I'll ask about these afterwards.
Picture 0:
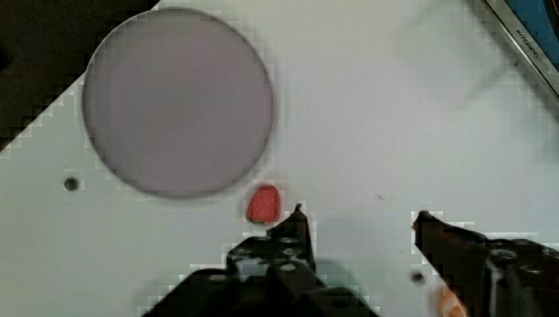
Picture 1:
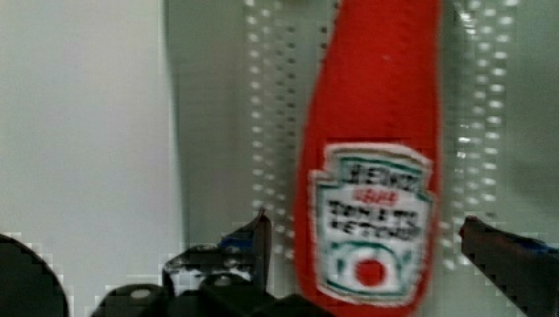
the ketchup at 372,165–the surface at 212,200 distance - 8.5cm
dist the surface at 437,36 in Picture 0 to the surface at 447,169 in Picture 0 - 17.8cm
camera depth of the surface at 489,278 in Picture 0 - 12.3cm
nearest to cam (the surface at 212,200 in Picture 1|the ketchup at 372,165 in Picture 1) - The ketchup at 372,165 in Picture 1
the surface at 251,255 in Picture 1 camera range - 12.0cm
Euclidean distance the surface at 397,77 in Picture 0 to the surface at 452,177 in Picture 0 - 15.1cm
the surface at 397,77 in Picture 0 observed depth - 54.1cm
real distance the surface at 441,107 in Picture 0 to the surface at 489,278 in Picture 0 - 45.2cm
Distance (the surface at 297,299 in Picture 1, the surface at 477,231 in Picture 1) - 9.8cm
